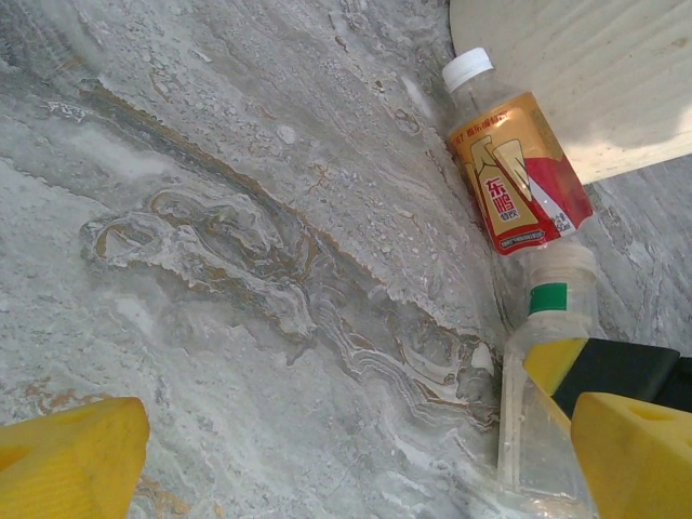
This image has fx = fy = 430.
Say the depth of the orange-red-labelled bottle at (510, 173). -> about 26.1 cm
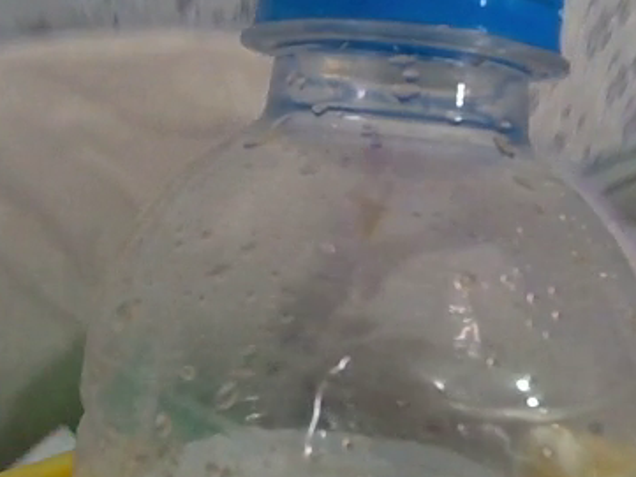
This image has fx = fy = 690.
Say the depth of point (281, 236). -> about 6.8 cm
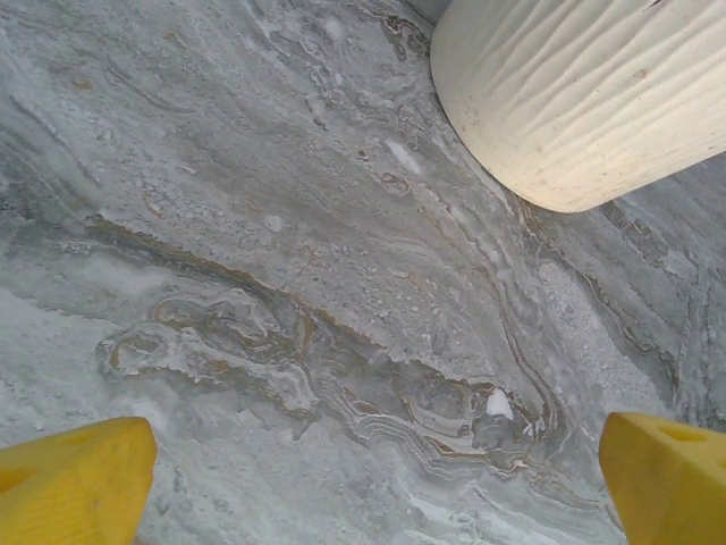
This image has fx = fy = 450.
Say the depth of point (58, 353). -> about 18.6 cm
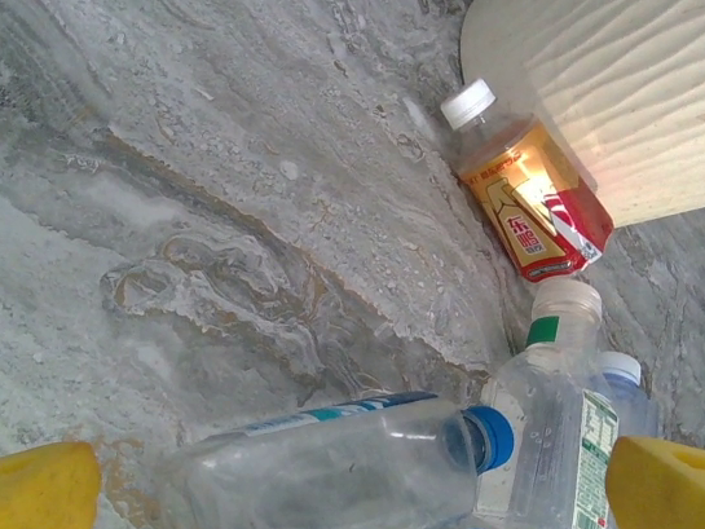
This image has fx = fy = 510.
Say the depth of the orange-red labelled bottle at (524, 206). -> about 30.6 cm
